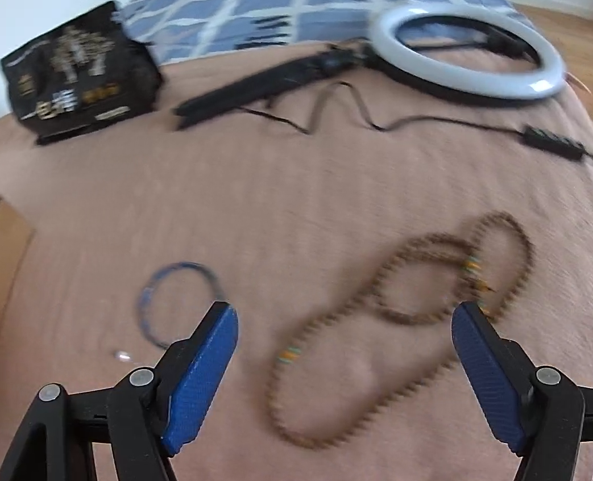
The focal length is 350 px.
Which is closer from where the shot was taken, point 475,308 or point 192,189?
point 475,308

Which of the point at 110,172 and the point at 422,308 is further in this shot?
the point at 110,172

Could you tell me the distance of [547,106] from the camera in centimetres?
28.5

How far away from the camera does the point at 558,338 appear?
0.596 feet

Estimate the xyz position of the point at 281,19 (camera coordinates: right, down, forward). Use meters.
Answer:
(-0.036, -0.360, 0.494)

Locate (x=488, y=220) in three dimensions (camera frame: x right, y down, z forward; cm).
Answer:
(14.3, -1.4, 23.3)

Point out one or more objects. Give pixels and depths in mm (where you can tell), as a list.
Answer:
- blanket (295, 188): 287 mm
- bangle (179, 305)
- brown beads (410, 320): 212 mm

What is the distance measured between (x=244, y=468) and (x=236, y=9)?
27.07 inches

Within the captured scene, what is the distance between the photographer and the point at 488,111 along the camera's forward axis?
295mm

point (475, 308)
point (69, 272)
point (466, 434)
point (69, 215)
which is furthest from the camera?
point (69, 215)

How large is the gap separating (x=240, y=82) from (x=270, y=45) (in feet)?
0.474

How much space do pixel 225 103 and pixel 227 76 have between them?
6.8 cm

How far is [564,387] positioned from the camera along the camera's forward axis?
0.061 metres

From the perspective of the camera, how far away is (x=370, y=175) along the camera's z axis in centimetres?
28.0

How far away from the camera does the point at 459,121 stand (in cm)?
29.4

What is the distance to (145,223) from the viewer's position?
0.300m

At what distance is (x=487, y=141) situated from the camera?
277mm

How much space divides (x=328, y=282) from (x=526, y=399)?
181 millimetres
